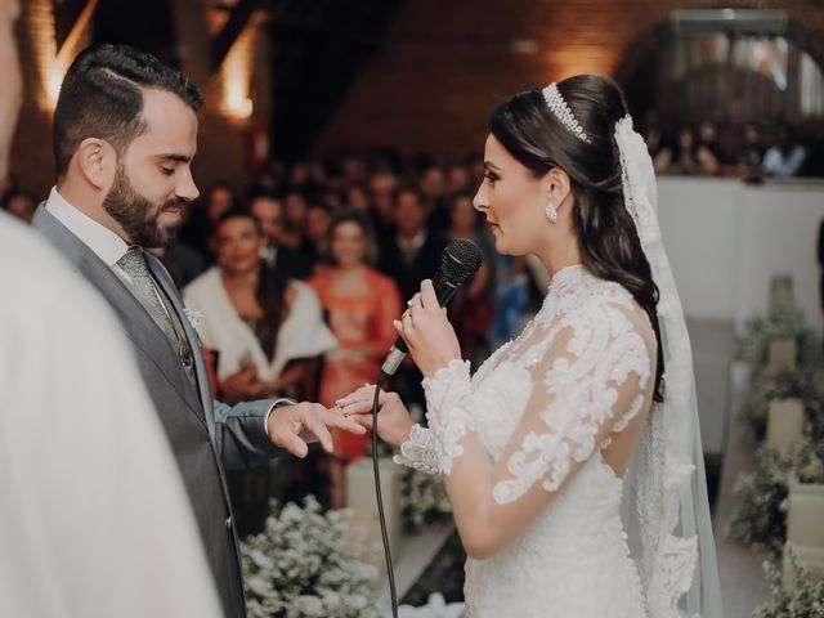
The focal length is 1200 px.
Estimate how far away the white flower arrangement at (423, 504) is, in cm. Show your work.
Edge pixels: (411, 468), (411, 533)
Real size ≈ 30.3 cm
Size in the image = 533 − 468 = 65 px
Depth = focal length × real size ÷ size in the image = 1200 × 30.3 ÷ 65 = 559.4 cm
